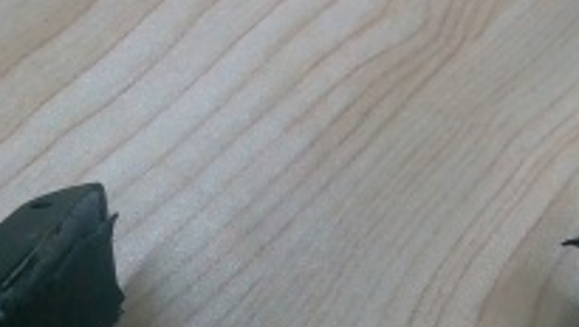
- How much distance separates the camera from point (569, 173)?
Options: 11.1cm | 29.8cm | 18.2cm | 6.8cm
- 11.1cm
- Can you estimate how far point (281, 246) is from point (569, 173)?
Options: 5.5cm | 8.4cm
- 5.5cm
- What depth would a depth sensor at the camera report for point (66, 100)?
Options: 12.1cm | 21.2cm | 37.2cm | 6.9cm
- 12.1cm
